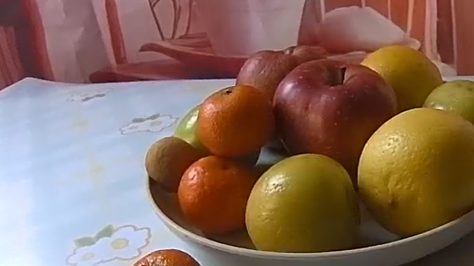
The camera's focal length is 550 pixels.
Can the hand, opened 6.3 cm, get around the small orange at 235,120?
Yes.

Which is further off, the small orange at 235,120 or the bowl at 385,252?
The small orange.

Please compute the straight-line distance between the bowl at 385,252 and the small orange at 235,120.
3.8 in.

